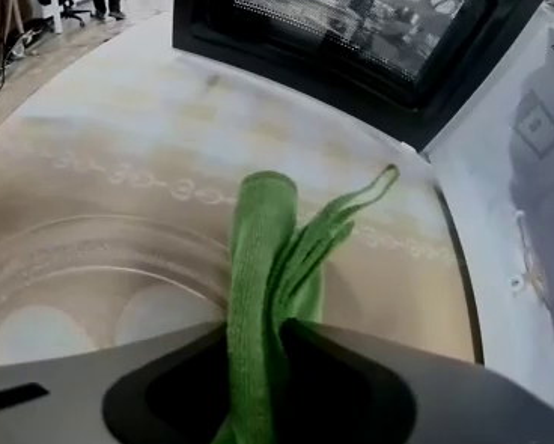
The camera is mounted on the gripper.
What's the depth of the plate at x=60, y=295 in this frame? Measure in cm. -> 9.2
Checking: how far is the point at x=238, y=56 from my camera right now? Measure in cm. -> 22.3
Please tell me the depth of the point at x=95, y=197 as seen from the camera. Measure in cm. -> 12.5
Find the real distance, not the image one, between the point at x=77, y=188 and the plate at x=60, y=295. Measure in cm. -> 7.4
